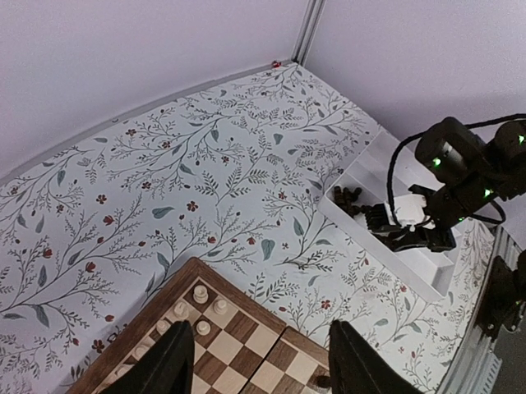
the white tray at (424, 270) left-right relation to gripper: Right
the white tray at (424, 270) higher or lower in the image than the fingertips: Higher
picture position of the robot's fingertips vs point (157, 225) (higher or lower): Lower
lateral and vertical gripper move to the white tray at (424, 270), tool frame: Right 282 millimetres; down 213 millimetres
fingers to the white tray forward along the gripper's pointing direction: 257 millimetres
